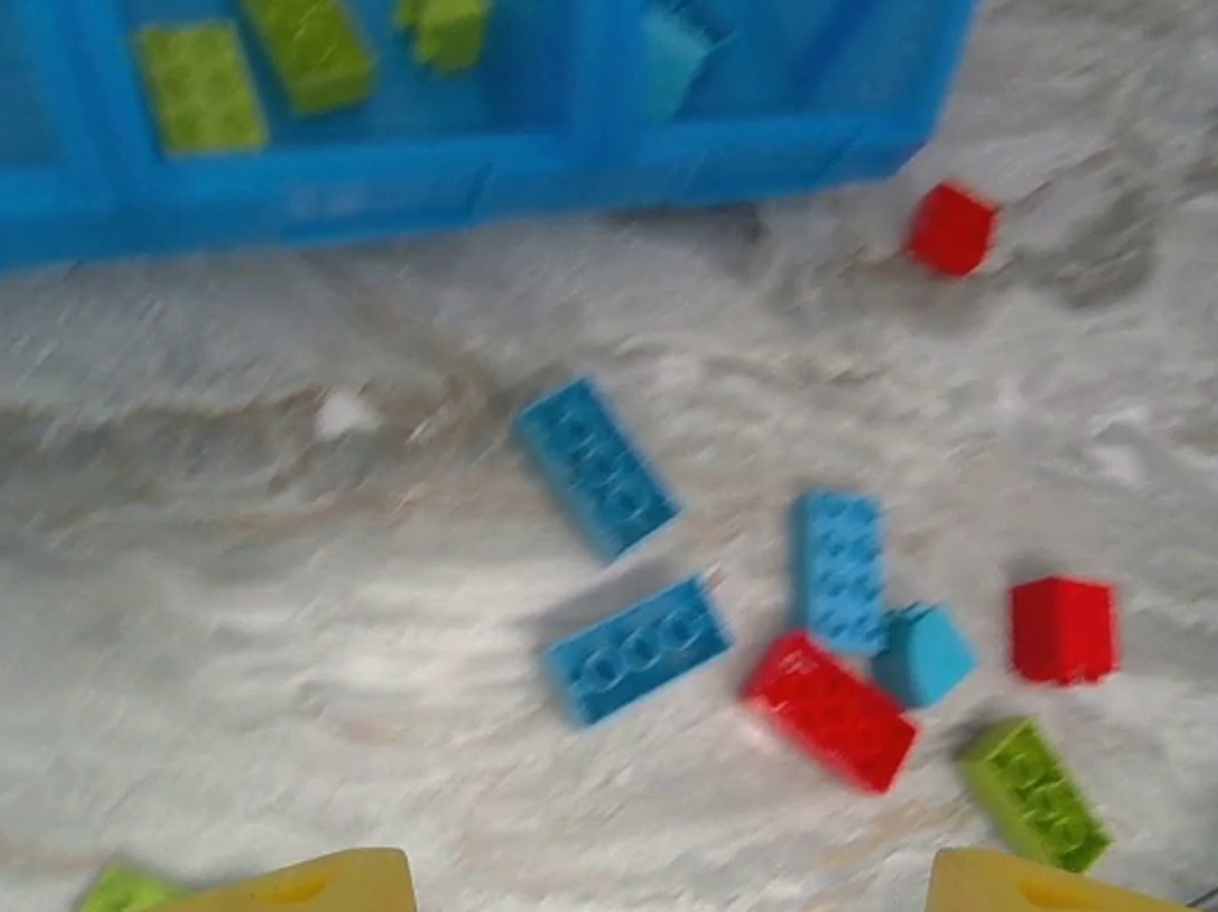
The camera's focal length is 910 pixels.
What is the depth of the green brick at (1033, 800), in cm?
37.5
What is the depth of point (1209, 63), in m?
0.55
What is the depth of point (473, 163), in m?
0.30
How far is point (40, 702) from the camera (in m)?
0.28
